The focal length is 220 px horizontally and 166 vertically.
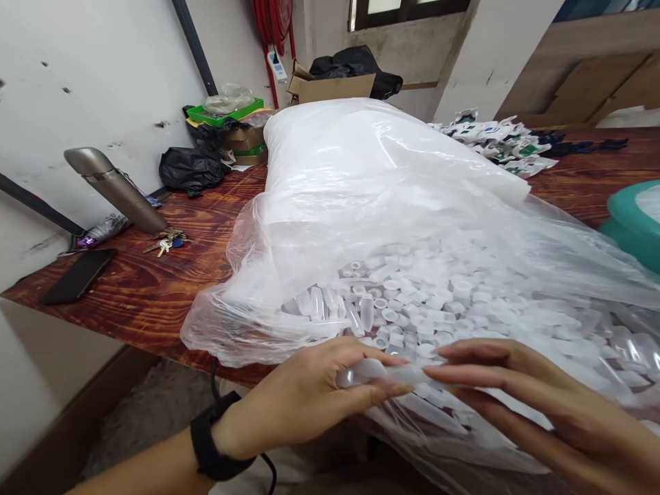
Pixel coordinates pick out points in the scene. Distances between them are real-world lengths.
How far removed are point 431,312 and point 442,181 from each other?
0.773 feet

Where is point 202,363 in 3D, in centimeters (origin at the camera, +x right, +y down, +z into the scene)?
(-17.4, 21.1, 27.1)

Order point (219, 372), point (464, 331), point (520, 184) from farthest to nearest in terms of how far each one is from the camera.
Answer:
point (520, 184) → point (464, 331) → point (219, 372)

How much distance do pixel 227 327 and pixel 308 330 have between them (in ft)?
0.34

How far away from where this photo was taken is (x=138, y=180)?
55.0cm

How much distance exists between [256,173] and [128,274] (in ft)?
1.90

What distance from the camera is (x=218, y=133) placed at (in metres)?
0.65

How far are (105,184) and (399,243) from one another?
1.918 feet

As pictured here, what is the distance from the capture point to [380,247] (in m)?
0.39

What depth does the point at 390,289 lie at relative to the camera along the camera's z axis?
1.111 feet

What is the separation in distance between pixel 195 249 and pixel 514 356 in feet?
1.68

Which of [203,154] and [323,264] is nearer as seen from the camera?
[323,264]

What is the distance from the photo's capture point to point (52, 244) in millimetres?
408

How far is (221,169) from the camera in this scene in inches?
27.48

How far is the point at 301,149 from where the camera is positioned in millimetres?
432

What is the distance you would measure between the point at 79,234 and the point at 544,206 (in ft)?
3.09

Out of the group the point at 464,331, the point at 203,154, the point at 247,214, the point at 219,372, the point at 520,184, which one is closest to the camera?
the point at 219,372

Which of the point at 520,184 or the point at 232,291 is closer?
the point at 232,291

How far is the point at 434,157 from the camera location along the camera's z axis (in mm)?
401

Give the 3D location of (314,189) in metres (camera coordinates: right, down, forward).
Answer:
(-0.028, -0.127, 0.356)

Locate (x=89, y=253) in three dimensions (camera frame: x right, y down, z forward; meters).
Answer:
(-0.584, 0.021, 0.430)

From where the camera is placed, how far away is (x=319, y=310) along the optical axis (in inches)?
12.32
